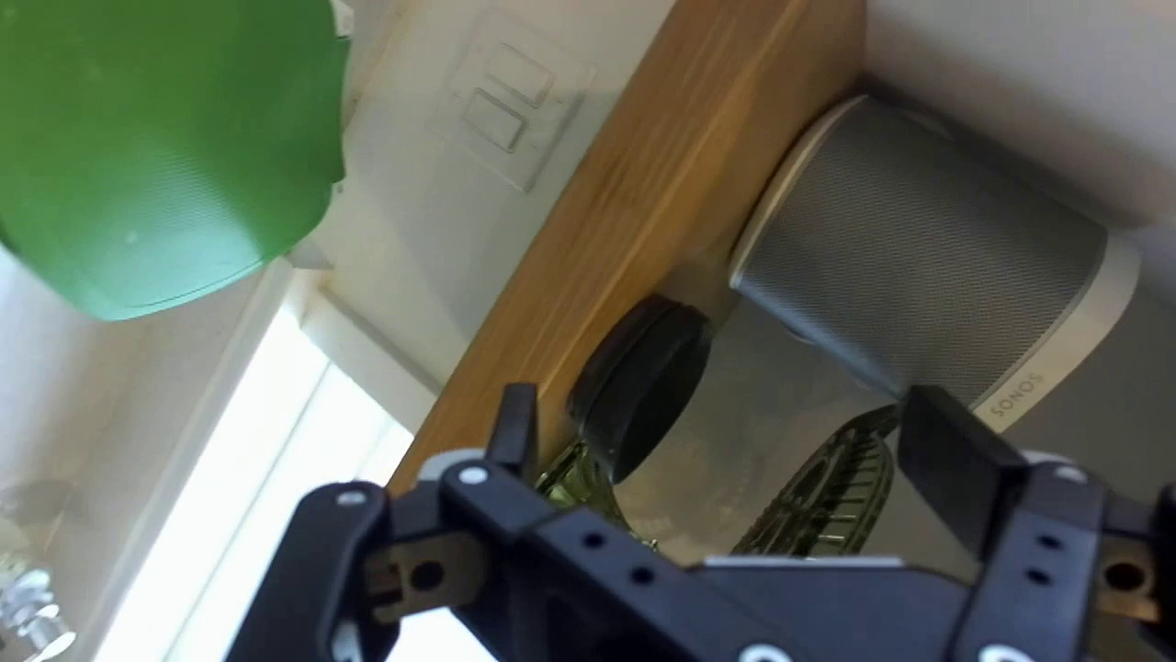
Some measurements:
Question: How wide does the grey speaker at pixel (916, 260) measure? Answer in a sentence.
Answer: The grey speaker at pixel (916, 260) measures 16cm across.

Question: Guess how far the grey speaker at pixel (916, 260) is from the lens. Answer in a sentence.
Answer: The z-distance from the camera to the grey speaker at pixel (916, 260) is 32cm.

